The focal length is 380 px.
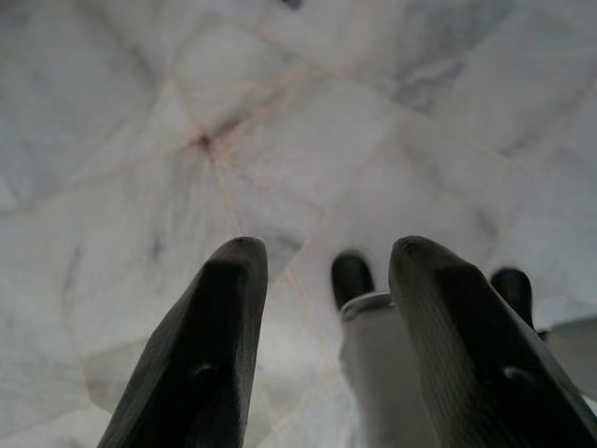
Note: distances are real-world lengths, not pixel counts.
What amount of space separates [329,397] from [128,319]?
0.400 meters

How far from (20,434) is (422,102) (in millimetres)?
980

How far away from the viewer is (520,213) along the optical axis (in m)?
0.655

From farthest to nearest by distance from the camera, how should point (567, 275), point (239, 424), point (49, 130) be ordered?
1. point (49, 130)
2. point (567, 275)
3. point (239, 424)

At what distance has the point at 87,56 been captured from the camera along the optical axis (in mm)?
837

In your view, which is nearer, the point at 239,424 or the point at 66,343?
the point at 239,424

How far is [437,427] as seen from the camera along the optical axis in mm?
73

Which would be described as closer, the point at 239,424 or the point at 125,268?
the point at 239,424

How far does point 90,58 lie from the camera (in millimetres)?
831

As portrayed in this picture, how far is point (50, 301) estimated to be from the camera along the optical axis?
2.387 feet

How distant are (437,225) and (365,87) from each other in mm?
280

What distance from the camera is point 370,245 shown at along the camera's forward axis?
673 mm

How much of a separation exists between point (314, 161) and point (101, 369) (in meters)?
0.561

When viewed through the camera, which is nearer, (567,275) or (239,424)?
(239,424)

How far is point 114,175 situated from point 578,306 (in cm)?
87.5

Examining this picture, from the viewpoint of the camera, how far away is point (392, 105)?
0.681 metres

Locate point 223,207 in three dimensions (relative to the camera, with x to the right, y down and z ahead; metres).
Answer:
(-0.147, -0.029, 0.698)

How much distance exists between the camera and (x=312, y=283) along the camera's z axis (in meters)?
0.679

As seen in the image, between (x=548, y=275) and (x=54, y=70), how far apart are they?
3.619ft

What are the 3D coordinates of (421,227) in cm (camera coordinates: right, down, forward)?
(20.8, 0.7, 66.7)

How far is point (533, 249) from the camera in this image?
0.652m

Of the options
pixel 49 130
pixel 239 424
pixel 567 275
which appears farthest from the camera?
pixel 49 130

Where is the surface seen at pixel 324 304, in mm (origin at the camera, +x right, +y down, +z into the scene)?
(38, 145, 676)
